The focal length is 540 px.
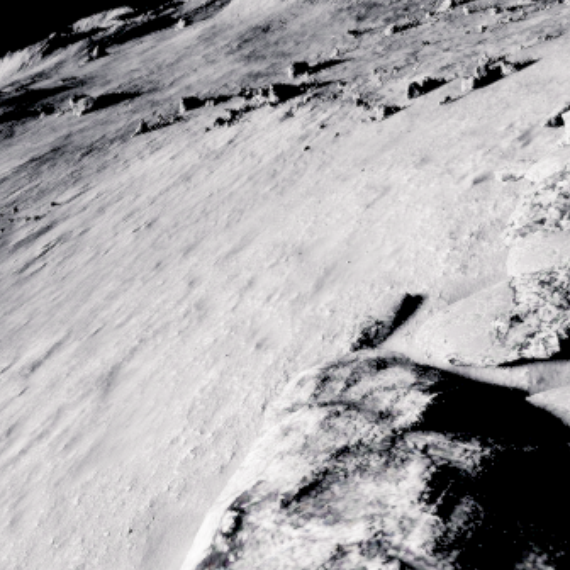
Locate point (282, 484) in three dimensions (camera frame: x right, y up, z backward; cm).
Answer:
(-4, -137, -380)

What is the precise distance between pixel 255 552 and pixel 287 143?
1772 centimetres

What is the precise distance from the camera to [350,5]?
259 ft

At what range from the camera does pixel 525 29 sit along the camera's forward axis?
20560 mm

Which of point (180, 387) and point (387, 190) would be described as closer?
point (180, 387)

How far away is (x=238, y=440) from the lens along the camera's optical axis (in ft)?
20.8

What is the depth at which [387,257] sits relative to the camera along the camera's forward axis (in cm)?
819

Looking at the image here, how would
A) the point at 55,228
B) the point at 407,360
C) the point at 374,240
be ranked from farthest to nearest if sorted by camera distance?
the point at 55,228 → the point at 374,240 → the point at 407,360

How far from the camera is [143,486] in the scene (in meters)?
6.58

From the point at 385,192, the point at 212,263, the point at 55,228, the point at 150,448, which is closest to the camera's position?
the point at 150,448

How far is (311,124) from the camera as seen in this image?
21062 millimetres

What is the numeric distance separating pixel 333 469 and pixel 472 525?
100 centimetres

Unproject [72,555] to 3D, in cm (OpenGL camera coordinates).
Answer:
(-249, -313, -610)

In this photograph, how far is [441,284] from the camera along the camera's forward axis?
22.4 ft

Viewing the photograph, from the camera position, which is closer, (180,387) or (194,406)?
(194,406)

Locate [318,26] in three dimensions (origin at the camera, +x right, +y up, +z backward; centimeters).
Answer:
(401, 3439, -7224)

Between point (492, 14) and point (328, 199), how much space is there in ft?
118

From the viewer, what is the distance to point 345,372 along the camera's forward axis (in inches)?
223

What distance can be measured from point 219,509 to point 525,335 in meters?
3.05

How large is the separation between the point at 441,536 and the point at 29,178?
46.8 meters

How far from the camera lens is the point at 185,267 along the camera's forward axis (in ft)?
41.8

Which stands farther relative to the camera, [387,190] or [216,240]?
[216,240]

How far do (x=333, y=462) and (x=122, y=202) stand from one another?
2119cm
